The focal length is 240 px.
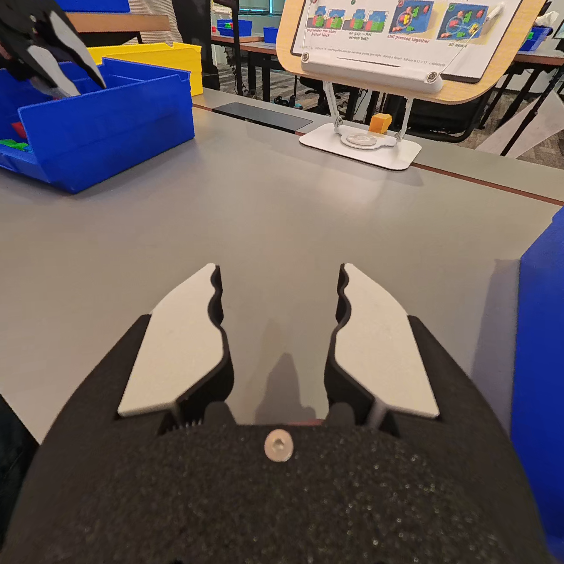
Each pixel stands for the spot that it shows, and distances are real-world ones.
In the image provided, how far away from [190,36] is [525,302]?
1785mm

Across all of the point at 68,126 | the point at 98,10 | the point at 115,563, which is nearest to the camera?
the point at 115,563

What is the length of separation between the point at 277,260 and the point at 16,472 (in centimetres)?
41.0

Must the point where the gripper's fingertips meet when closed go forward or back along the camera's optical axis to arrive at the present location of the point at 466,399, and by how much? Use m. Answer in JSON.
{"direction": "back", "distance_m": 0.082}

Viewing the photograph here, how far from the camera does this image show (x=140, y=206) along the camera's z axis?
12.59 inches

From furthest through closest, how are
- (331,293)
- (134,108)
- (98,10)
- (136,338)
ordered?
(98,10)
(134,108)
(331,293)
(136,338)

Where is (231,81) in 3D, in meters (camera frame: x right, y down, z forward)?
(-0.816, -3.246, 3.831)

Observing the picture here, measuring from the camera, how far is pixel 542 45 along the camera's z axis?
160.1 centimetres

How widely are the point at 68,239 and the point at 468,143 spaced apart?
363.3 centimetres

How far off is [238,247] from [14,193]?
332 millimetres

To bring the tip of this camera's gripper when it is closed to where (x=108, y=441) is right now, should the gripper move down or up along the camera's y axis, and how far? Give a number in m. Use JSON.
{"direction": "down", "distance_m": 0.045}

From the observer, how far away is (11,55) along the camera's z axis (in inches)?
11.69

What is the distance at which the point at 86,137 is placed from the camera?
1.042 feet

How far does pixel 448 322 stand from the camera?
21.9 cm

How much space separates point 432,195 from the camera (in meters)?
0.37

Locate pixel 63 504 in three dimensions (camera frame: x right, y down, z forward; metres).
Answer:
(-0.041, 0.042, 0.044)

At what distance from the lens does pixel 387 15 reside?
32.9 centimetres

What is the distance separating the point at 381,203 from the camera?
0.35m

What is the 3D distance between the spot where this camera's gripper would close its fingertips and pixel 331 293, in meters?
0.11

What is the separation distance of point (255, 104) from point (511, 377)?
0.80 m

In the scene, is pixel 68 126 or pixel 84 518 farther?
pixel 68 126

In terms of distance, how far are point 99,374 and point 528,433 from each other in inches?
9.01

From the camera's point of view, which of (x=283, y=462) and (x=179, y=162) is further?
(x=179, y=162)

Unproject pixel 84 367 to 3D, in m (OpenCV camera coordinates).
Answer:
(-0.148, 0.064, 0.177)

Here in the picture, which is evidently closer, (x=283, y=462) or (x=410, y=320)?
(x=283, y=462)

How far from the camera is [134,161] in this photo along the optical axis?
0.39m

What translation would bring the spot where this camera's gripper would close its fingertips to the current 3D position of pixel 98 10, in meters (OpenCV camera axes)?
(-0.481, -0.702, 0.477)
